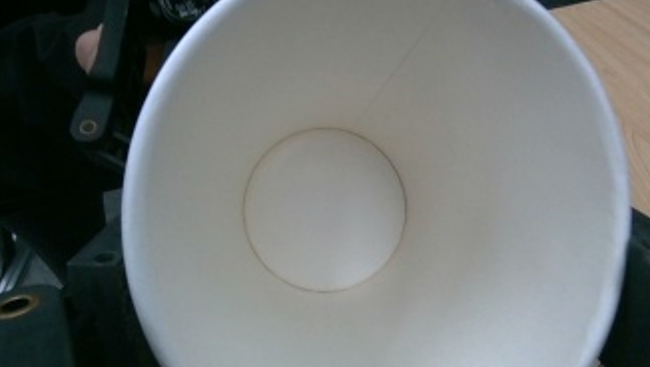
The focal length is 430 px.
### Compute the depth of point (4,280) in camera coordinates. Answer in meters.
It's roughly 1.091 meters from the lens.

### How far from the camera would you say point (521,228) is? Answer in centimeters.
8.2 centimeters.

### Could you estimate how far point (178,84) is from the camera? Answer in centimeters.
Its depth is about 6.2 centimeters.

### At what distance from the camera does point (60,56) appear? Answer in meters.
0.235 meters from the camera.

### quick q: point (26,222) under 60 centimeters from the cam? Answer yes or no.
Yes

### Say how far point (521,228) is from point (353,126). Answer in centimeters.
It's about 5.1 centimeters.

